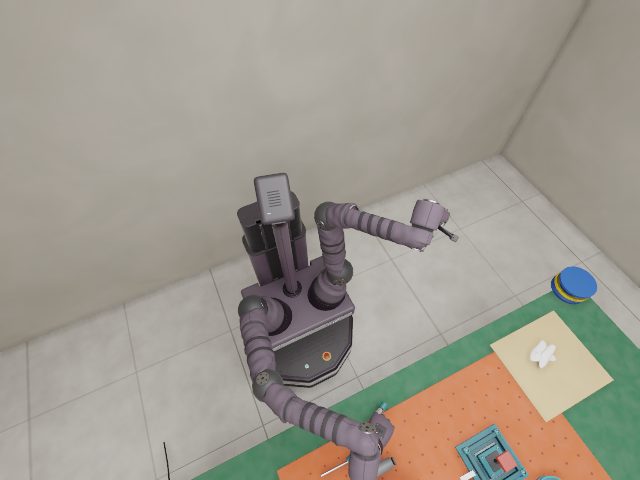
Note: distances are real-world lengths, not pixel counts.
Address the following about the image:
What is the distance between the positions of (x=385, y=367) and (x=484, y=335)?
0.787 meters

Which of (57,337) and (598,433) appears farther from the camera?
(57,337)

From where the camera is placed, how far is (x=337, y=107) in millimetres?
1844

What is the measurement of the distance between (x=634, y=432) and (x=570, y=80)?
6.742 feet

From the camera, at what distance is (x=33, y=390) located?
209.2 centimetres

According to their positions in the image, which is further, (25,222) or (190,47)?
(25,222)

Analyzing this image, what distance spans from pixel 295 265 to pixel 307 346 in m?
0.563

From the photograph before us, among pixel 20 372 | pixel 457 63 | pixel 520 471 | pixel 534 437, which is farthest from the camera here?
pixel 20 372

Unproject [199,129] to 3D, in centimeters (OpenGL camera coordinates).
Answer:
(-54.4, 49.9, -159.1)

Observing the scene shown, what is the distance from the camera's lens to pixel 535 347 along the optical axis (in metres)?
1.453

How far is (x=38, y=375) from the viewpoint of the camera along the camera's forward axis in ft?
7.008

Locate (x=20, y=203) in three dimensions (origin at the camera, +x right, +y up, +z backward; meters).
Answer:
(-1.272, 0.155, -1.495)

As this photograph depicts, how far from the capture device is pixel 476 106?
237.0 cm

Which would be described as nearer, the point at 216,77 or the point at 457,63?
the point at 216,77

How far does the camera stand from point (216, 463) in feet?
6.185

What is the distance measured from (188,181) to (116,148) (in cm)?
37.2

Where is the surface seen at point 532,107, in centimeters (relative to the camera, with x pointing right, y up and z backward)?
(157.2, 98.0, -260.4)

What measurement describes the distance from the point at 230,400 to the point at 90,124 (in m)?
1.584

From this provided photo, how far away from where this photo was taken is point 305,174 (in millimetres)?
2152

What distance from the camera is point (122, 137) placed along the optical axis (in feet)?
4.800

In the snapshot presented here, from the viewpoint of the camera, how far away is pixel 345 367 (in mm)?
2135

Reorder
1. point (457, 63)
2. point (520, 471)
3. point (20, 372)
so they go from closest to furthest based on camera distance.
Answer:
point (520, 471), point (457, 63), point (20, 372)

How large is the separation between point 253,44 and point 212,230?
1.137 meters
